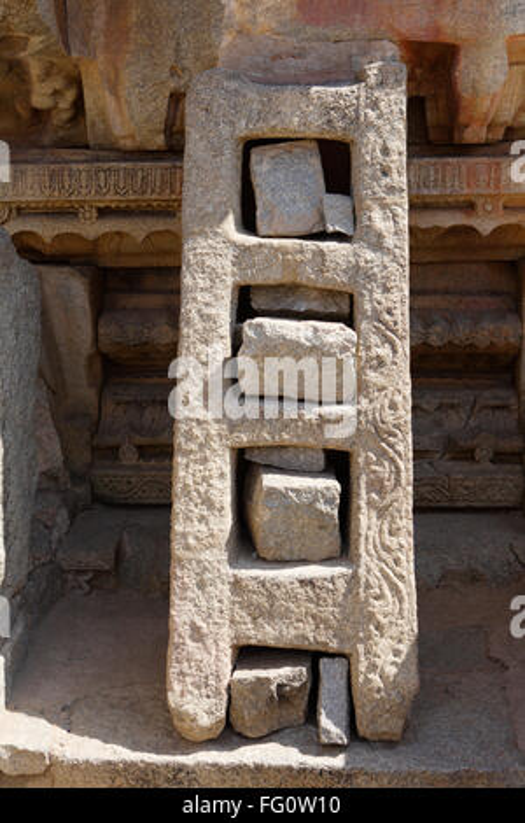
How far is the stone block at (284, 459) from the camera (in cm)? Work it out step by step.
Edges: (243, 456), (325, 461)
Physical size ≈ 23.6 cm
Apparent size = sqrt((325 - 243)^2 + (461 - 456)^2) = 82 px
Focal length ≈ 800 px
Depth = focal length * physical size / apparent size = 800 * 23.6 / 82 = 230.2 cm
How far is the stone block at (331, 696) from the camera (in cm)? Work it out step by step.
Edges: (333, 657), (333, 746)
Physical size ≈ 24.5 cm
Apparent size = 746 - 657 = 89 px
Depth = focal length * physical size / apparent size = 800 * 24.5 / 89 = 220.2 cm
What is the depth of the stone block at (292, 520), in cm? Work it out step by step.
Edges: (292, 473), (291, 562)
Physical size ≈ 25.1 cm
Apparent size = sqrt((292 - 291)^2 + (562 - 473)^2) = 89 px
Depth = focal length * physical size / apparent size = 800 * 25.1 / 89 = 225.6 cm
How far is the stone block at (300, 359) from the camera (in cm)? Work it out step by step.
Edges: (238, 353), (356, 353)
Physical size ≈ 33.2 cm
Apparent size = 356 - 238 = 118 px
Depth = focal length * physical size / apparent size = 800 * 33.2 / 118 = 225.1 cm
